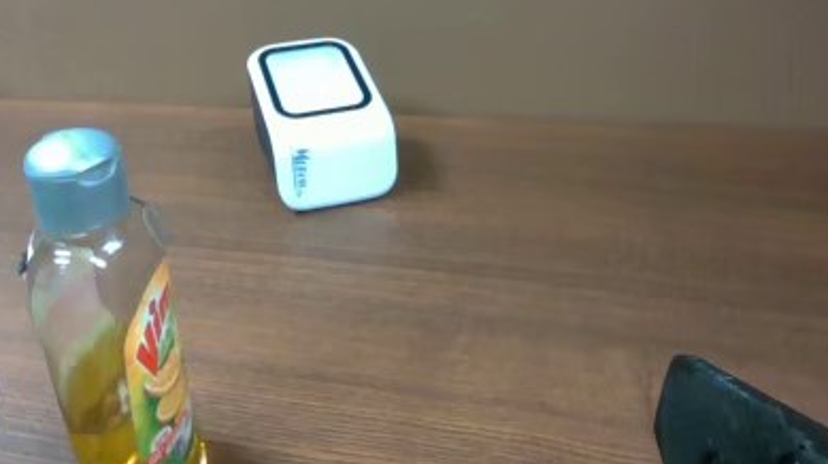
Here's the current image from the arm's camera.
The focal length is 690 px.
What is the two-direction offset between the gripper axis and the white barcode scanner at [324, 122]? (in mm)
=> Move 3 millimeters to the left and 122 millimeters down.
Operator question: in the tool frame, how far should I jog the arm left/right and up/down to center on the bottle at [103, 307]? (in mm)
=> To center the bottle at [103, 307] on the tool axis, the gripper moves 74 millimeters to the left and 76 millimeters down.
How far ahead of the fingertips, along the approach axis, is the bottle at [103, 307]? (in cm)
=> 11.2 centimeters ahead.
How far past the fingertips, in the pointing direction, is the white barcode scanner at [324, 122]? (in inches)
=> Around 14.6 inches to go.
